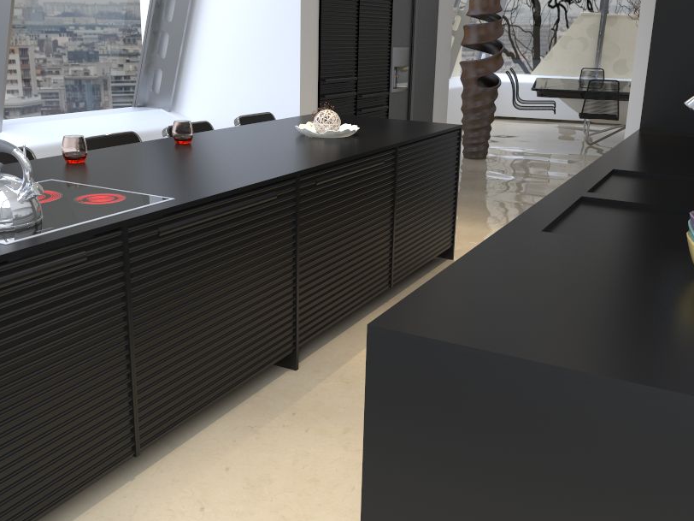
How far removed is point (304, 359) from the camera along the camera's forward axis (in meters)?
3.33

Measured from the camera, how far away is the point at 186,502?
2.33 meters

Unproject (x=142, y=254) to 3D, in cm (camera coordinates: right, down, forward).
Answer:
(-61, -2, 227)

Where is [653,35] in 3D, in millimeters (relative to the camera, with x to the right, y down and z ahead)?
(1818, -1334, 4454)

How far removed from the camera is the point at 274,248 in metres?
2.93

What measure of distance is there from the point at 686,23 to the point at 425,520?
3872mm

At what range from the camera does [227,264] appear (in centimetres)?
268

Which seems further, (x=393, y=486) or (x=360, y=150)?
(x=360, y=150)

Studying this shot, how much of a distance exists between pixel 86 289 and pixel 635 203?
5.87 ft

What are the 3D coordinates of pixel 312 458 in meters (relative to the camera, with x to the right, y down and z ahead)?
(-0.12, 0.67, 2.58)

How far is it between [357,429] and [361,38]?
4.26 metres

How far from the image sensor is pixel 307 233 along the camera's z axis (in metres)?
3.14

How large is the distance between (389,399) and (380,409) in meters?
0.03

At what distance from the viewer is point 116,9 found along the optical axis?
5603mm

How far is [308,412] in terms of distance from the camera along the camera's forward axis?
2.88 m

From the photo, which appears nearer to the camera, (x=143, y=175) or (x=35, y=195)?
(x=35, y=195)

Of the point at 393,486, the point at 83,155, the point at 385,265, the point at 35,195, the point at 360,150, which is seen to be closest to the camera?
the point at 393,486

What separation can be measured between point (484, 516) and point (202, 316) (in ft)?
4.59

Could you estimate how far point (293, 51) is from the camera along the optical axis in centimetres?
553

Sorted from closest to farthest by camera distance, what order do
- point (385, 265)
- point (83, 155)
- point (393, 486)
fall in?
point (393, 486) < point (83, 155) < point (385, 265)

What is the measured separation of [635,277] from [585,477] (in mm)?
623

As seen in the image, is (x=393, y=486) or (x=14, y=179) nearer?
(x=393, y=486)

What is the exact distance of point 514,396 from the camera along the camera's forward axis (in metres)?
1.35
